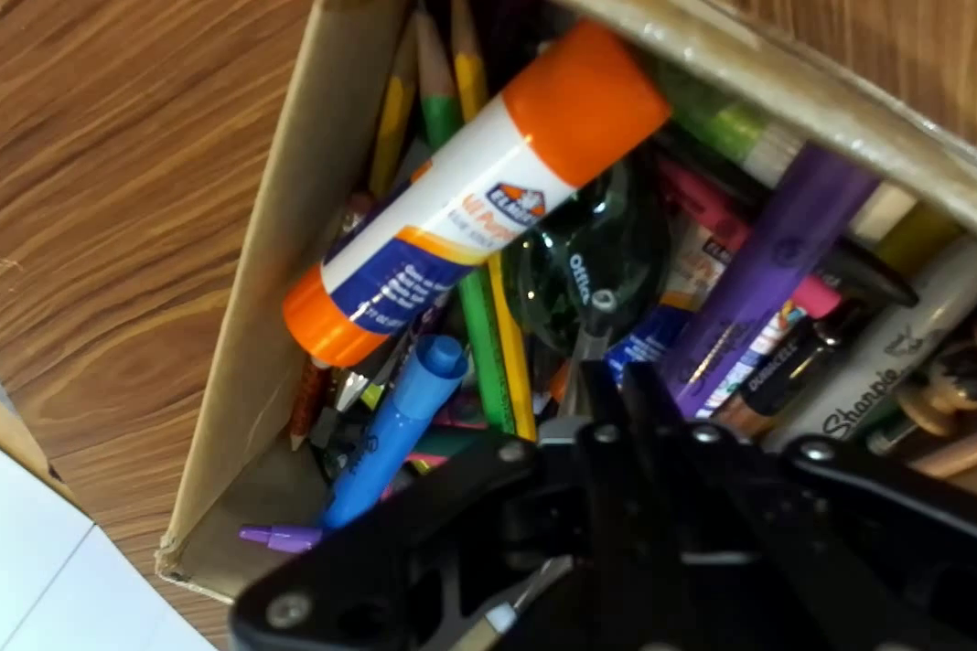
### Trimming the picture strip by strip from its top, does the purple marker at (x=826, y=186) survive longer than the blue marker at (x=432, y=373)?
No

### If you packed items into a bag while scanning the picture left to right, would the purple marker at (x=826, y=186) go in after the blue marker at (x=432, y=373)?
Yes

### If the gripper were directly over the purple marker at (x=826, y=186) but should be over the blue marker at (x=432, y=373), which way should it shift to correct the error, right or left?
Left

